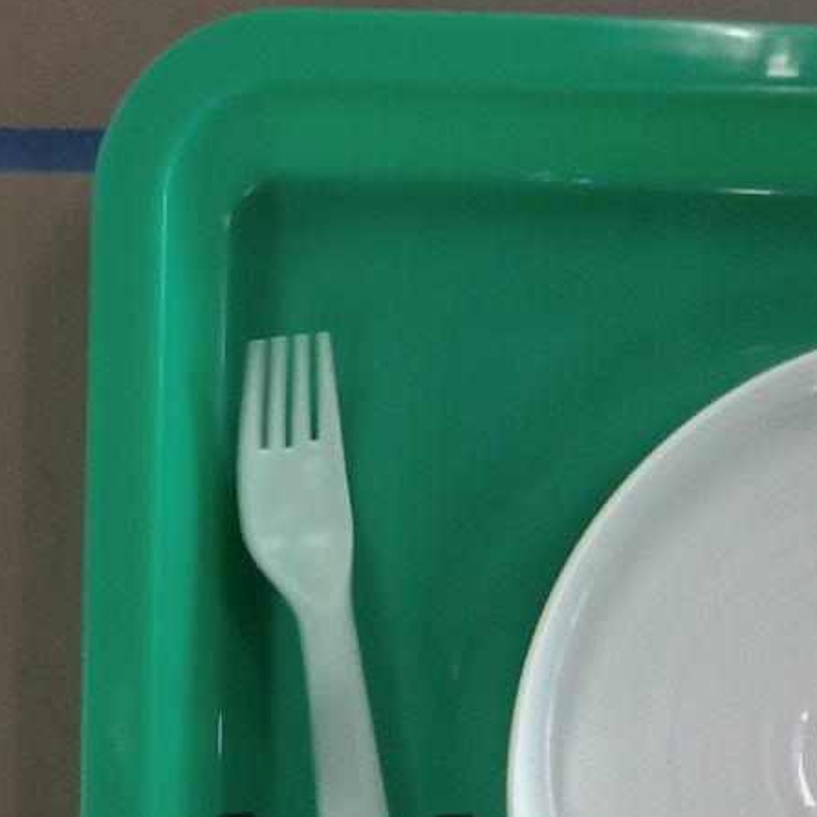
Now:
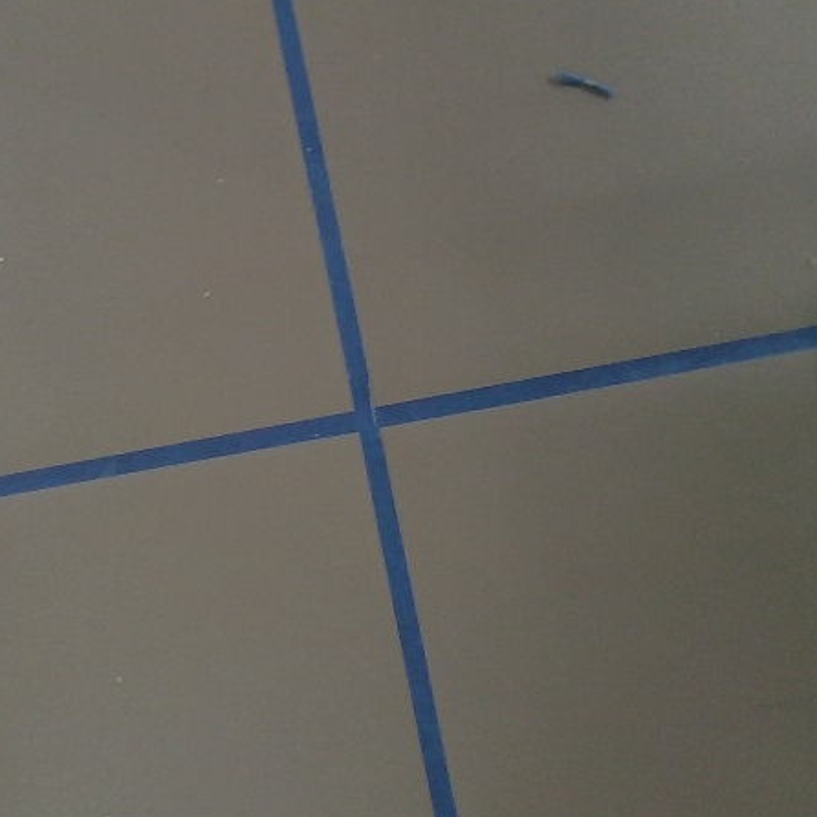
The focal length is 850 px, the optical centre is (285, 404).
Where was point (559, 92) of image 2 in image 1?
out of view
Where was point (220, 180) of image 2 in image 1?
out of view
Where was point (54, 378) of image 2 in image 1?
out of view
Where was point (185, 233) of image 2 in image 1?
out of view
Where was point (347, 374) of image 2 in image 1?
out of view
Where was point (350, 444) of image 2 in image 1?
out of view
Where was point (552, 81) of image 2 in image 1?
out of view
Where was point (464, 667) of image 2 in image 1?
out of view
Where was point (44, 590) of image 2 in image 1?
out of view
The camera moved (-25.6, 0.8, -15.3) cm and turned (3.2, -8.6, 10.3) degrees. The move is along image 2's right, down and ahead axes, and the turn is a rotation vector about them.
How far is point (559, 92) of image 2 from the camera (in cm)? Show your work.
Same point in image 1: out of view, so can't triangulate
Estimated depth: about 40.1 cm
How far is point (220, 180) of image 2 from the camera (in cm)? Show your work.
Same point in image 1: out of view, so can't triangulate
Estimated depth: about 41.7 cm
